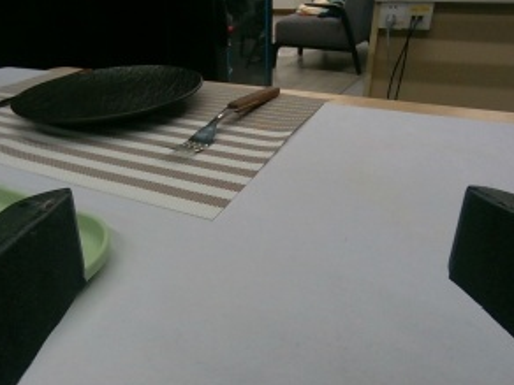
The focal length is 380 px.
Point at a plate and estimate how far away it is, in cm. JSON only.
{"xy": [104, 92], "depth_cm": 46.6}
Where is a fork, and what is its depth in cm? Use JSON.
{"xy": [226, 111], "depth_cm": 38.4}
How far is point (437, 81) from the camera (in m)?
1.37
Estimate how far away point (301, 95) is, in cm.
46.6
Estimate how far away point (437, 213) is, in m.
0.24
